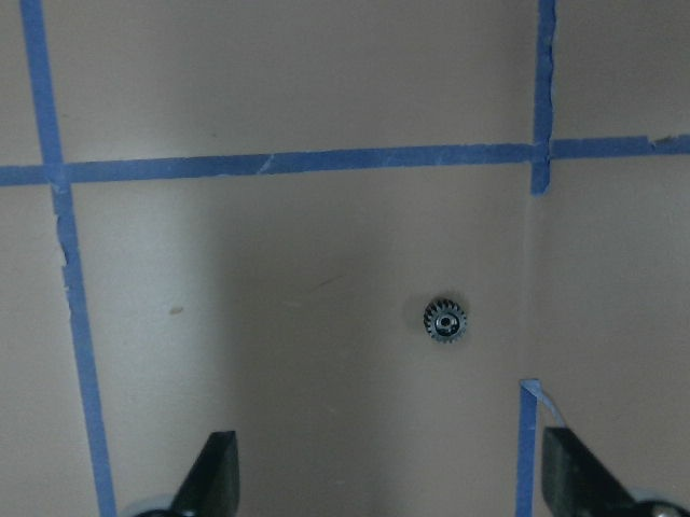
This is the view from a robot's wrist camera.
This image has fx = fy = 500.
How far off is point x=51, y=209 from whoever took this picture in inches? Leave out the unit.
9.9
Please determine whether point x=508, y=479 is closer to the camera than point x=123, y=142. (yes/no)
No
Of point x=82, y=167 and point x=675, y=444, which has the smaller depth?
point x=82, y=167
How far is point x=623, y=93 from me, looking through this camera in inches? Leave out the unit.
9.8
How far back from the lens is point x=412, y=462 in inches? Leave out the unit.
11.3
